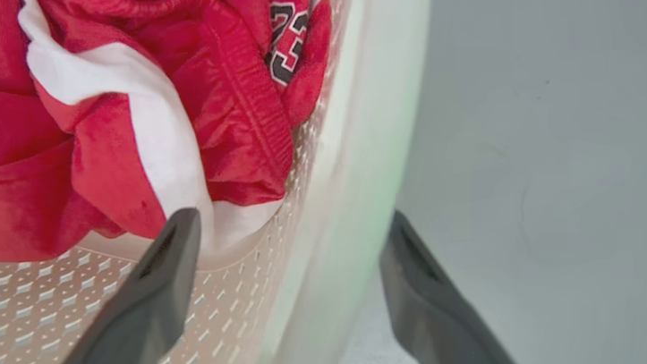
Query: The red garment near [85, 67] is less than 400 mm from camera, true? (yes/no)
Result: yes
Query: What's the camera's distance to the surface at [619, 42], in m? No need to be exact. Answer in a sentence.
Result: The surface at [619, 42] appears at a camera distance of 0.24 m.
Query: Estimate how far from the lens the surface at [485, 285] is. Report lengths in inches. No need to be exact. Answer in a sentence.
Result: From the viewpoint of this photo, the surface at [485, 285] is 10 in away.
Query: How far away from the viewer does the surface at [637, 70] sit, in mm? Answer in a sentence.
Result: Looking through the camera, the surface at [637, 70] is about 240 mm away.
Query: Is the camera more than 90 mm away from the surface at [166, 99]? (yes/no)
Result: yes
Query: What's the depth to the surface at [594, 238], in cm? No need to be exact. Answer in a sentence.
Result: The surface at [594, 238] is at a depth of 25 cm.
